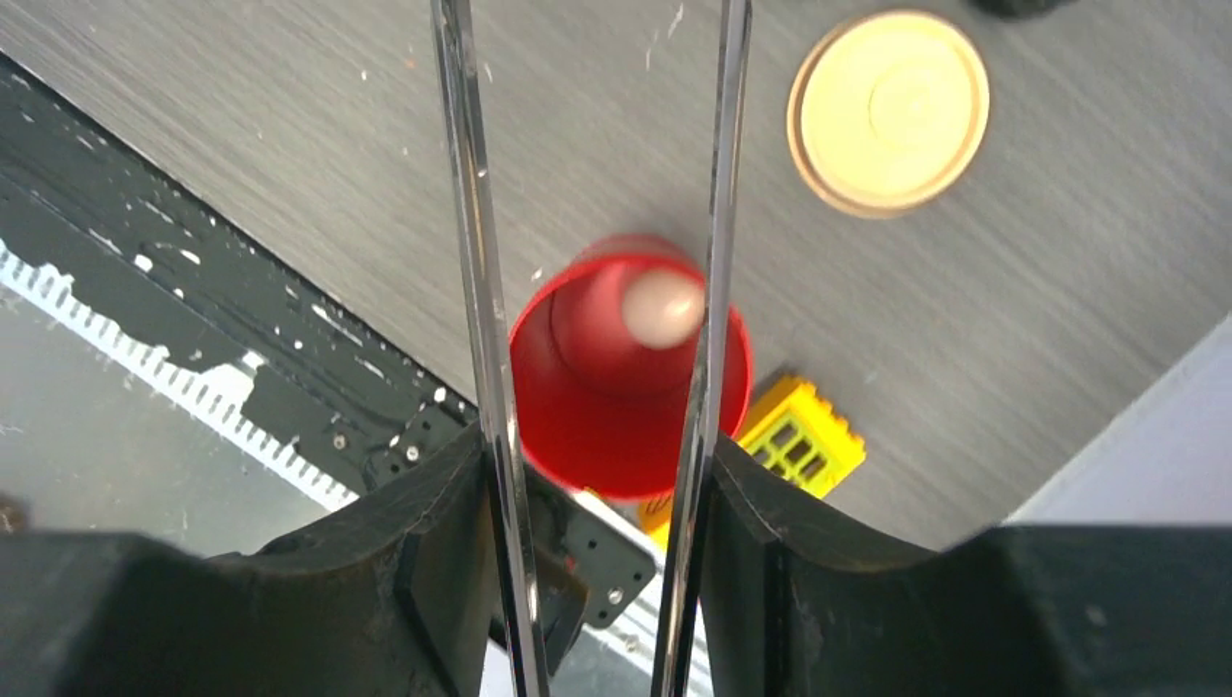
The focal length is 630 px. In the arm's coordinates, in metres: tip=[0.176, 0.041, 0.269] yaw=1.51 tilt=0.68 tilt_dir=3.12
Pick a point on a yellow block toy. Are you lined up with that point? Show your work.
Yellow block toy: at (798, 439)
Going straight down, the gripper lands at: (614, 311)
Offset right in the picture ≈ 0.112 m
Offset up in the picture ≈ -0.079 m
Picture right, in the arm's axes = (cos(yaw), sin(yaw)) = (cos(1.51), sin(1.51)) = (0.061, 0.998)
Picture up, in the arm's axes = (-sin(yaw), cos(yaw)) = (-0.998, 0.061)
Move = offset right × picture right + offset up × picture up = 0.112 × (0.061, 0.998) + (-0.079) × (-0.998, 0.061) = (0.086, 0.107) m
New position = tip + move = (0.176, 0.041) + (0.086, 0.107) = (0.262, 0.148) m
Length of the move = √(0.086² + 0.107²) = 0.137 m
Lined up (within 0.02 m)? 0.137 ≥ 0.02, so no
